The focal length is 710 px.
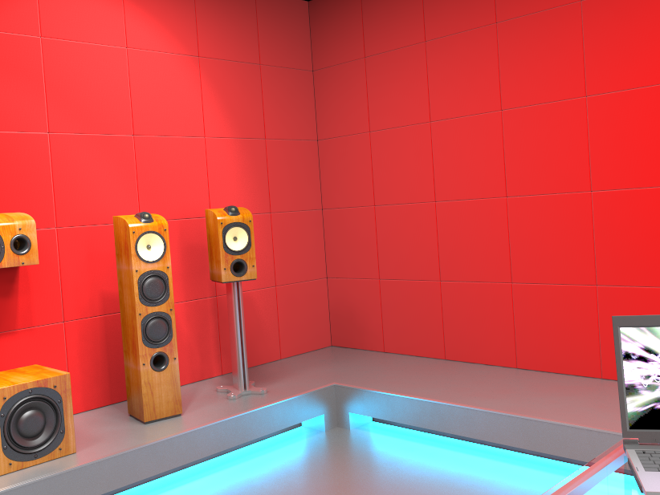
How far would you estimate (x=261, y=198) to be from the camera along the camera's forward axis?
15.6 feet

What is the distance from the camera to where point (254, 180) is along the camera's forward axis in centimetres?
471

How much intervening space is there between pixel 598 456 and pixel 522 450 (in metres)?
2.09

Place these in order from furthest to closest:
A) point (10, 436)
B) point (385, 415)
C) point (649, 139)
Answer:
point (385, 415) → point (649, 139) → point (10, 436)

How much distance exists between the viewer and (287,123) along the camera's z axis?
493 cm

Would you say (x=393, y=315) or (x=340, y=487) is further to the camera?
(x=393, y=315)

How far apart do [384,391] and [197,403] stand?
1.01m

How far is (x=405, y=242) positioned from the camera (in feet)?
15.3

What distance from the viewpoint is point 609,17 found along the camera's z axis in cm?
362

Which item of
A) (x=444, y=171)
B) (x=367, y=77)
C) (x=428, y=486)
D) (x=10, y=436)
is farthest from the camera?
(x=367, y=77)

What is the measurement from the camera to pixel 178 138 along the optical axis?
14.0 ft

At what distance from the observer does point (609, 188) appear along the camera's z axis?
3.70 m

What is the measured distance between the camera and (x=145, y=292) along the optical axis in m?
3.52

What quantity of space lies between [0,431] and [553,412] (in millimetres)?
2410

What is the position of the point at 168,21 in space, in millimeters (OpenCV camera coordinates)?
(-971, -1358, 4234)

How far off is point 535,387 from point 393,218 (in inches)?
58.4

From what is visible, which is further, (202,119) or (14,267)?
(202,119)

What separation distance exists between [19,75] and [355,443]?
2582 mm

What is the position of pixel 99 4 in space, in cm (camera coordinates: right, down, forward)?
(-128, -135, 392)

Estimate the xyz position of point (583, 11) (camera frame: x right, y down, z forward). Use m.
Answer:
(1.32, -1.23, 3.71)

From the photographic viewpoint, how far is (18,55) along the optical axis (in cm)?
359

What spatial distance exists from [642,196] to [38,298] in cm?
312

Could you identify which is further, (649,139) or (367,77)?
(367,77)
